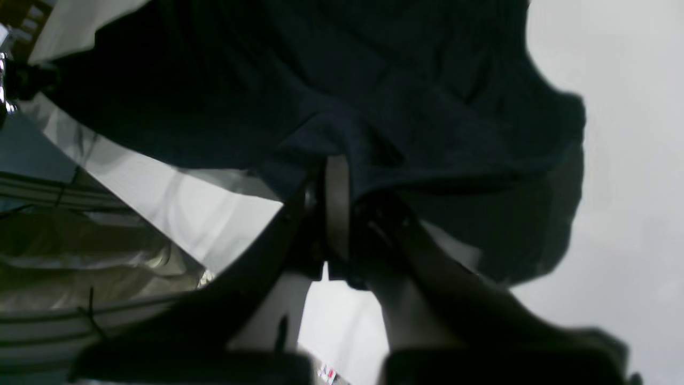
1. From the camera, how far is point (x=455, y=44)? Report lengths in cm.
roughly 29.9 cm
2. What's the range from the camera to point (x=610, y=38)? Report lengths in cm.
roughly 26.0 cm
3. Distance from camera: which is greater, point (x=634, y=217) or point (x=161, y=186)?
point (x=161, y=186)
